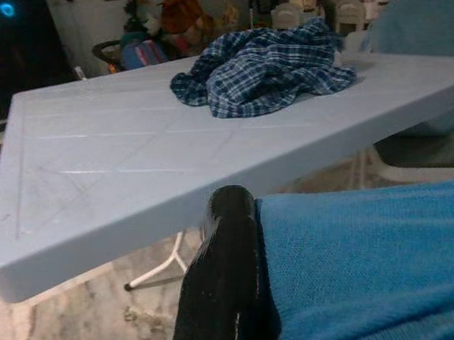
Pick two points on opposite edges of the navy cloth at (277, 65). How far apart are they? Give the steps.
True size ≈ 29.5 cm
Edges: (174, 91), (334, 51)
Size in pixels = √((334 - 174)² + (91 - 51)²) = 165 px
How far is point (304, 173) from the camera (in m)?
0.384
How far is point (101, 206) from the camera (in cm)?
31.8
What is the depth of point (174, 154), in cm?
39.8
